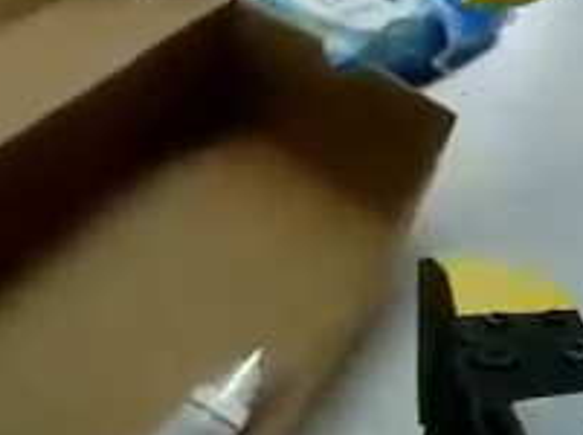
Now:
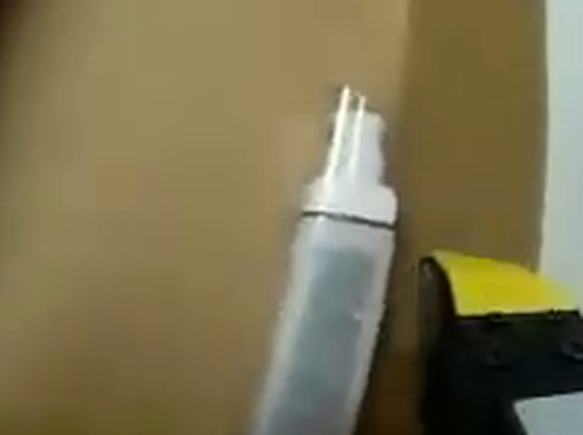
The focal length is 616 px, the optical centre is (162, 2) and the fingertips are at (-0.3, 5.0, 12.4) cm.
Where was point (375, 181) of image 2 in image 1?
[242, 403]
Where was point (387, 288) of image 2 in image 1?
out of view
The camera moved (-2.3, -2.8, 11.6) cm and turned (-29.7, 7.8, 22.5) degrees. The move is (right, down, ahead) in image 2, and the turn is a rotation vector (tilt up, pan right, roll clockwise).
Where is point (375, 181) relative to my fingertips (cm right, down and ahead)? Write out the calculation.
In image 1: (242, 403)
Lens distortion: too large to triangulate
Depth ≈ 16.3 cm
Right of the camera ≈ 6.1 cm
Down from the camera ≈ 5.1 cm
From the fingertips = (right, down, depth) − fingertips = (6.1, 5.1, 16.3) − (-0.3, 5.0, 12.4) = (6.4, 0.1, 3.9) cm
If I closed now, would that point be between the fingertips? no
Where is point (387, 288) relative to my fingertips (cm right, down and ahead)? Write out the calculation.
In image 1: out of view, so can't triangulate
Depth ≈ 15.4 cm
Right of the camera ≈ 6.4 cm
Down from the camera ≈ 8.2 cm
From the fingertips = (right, down, depth) − fingertips = (6.4, 8.2, 15.4) − (-0.3, 5.0, 12.4) = (6.7, 3.2, 3.0) cm
If I closed now, would that point be between the fingertips? no
